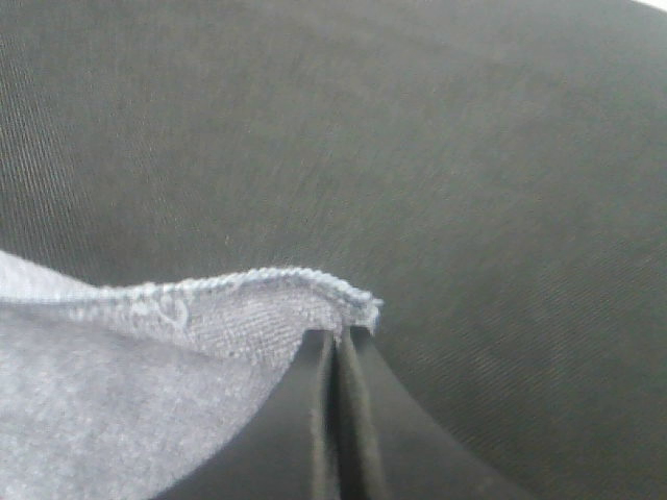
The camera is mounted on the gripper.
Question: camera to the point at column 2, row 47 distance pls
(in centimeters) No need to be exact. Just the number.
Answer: 27

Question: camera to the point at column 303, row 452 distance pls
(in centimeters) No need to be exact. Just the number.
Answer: 7

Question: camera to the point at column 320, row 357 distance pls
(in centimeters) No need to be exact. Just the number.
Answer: 10

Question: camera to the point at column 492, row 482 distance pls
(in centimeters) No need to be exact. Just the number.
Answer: 6

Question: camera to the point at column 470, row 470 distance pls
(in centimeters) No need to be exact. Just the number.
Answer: 7

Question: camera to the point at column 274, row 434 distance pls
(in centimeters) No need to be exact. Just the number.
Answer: 7

